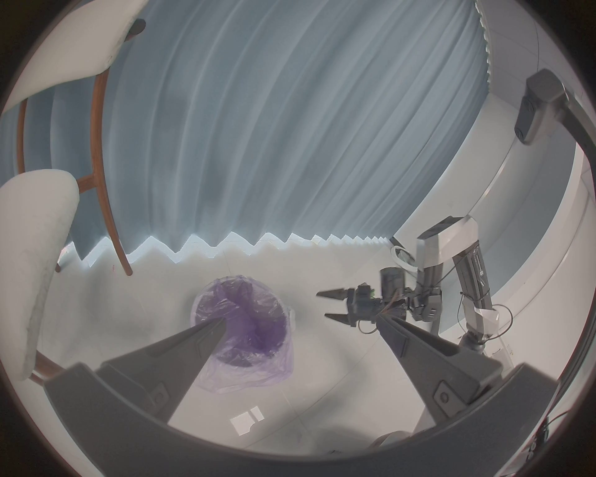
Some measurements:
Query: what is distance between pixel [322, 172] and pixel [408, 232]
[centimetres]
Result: Approximately 173.5 cm.
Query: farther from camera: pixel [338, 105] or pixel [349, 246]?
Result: That would be pixel [349, 246].
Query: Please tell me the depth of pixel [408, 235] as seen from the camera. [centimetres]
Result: About 182.4 cm from the camera.
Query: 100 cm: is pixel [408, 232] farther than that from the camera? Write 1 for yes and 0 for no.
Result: 1
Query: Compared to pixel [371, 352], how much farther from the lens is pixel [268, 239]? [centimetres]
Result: by 29.7 cm
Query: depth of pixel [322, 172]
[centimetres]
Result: 70.2 cm.
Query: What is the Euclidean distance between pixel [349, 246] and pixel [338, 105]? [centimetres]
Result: 105.6 cm or so.
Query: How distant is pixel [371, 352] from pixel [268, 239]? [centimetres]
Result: My estimate is 82.3 cm.
